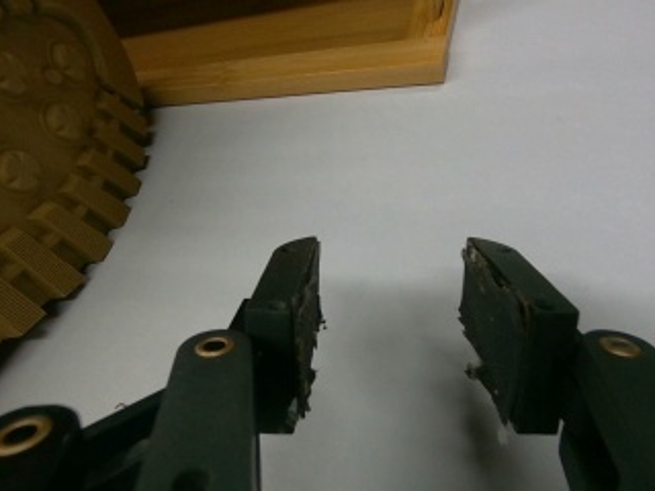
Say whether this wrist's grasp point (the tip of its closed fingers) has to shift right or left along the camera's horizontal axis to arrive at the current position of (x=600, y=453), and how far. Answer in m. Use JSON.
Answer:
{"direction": "right", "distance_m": 0.022}

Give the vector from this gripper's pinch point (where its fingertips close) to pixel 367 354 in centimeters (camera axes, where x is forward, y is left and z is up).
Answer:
(1.3, 0.4, -2.4)

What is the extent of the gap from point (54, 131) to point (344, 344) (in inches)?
5.09

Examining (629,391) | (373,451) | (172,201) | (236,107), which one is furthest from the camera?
(236,107)

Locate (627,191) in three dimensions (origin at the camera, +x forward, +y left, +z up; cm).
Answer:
(13.0, -9.2, 1.7)

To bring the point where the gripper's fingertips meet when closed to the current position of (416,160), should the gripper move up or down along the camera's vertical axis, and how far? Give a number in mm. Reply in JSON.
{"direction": "up", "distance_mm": 38}

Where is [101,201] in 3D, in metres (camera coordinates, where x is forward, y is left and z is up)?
(0.183, 0.090, 0.018)

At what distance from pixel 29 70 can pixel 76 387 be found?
0.109 metres

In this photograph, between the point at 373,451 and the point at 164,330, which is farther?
the point at 164,330

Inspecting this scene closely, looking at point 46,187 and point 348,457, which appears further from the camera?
point 46,187

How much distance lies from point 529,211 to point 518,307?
78mm

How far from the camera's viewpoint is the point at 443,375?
0.115 metres

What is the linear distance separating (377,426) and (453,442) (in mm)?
19

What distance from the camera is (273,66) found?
21.6 centimetres

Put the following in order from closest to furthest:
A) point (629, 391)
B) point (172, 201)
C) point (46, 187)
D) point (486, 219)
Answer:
point (629, 391), point (486, 219), point (46, 187), point (172, 201)

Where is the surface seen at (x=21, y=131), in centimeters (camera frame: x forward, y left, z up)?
(15.4, 10.2, 3.8)

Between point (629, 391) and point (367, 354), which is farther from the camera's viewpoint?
point (367, 354)

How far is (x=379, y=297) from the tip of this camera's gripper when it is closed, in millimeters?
25

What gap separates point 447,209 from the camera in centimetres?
14.7

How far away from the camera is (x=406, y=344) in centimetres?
12.3

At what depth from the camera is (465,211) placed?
0.472ft

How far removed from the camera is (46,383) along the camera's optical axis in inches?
6.05

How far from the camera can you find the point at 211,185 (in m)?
0.192

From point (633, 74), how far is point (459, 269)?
0.106 m

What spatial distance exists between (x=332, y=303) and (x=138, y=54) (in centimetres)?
23.9

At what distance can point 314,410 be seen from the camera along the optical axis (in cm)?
12.0

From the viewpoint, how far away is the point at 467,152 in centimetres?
16.0
